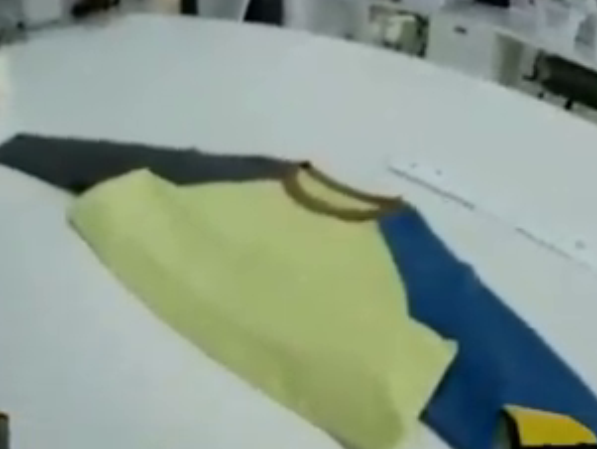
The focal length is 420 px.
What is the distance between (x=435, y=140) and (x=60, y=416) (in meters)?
0.57

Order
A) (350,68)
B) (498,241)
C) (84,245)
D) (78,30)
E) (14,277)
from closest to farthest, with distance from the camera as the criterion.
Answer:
1. (14,277)
2. (84,245)
3. (498,241)
4. (350,68)
5. (78,30)

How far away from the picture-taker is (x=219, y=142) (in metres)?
0.55

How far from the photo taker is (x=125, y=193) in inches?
16.30

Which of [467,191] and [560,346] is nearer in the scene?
[560,346]

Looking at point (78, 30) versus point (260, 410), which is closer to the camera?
point (260, 410)

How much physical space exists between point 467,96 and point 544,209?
1.361ft

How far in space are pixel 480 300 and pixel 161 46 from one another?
1.06 m

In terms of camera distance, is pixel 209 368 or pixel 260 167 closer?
pixel 209 368

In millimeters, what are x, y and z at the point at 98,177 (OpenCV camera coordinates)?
(-237, -57, 459)

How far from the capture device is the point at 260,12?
2.55 m

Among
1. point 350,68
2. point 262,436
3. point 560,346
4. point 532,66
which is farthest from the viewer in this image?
point 532,66

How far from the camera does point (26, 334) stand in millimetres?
268

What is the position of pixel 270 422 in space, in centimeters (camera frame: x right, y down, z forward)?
(-1.5, 12.1, 23.7)

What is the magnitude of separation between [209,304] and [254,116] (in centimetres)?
38.7

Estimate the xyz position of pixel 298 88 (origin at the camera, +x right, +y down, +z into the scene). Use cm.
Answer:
(0.3, -25.1, 75.1)

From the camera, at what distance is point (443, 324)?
0.31 meters

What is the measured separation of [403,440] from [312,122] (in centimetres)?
48.7

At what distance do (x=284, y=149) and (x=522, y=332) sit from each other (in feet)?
1.18

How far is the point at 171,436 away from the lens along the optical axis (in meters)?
0.22

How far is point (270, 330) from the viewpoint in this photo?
0.30 metres

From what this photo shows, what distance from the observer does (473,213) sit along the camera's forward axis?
44.1 centimetres

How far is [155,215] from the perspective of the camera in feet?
1.32
